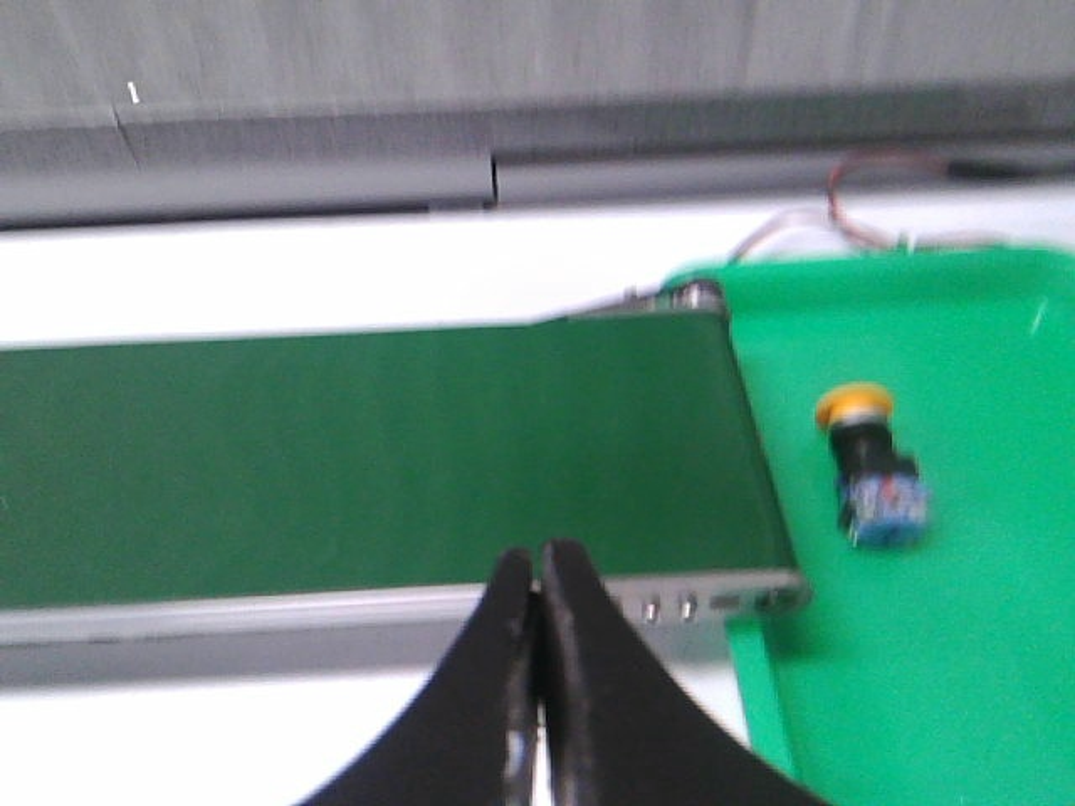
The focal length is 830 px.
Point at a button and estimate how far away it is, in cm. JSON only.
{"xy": [872, 462], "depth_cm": 38.0}
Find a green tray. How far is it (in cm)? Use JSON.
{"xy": [943, 674], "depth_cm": 34.3}
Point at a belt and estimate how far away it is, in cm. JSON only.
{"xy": [372, 455], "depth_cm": 34.9}
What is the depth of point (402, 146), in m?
0.512
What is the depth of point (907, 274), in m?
0.476
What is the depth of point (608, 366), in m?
0.377
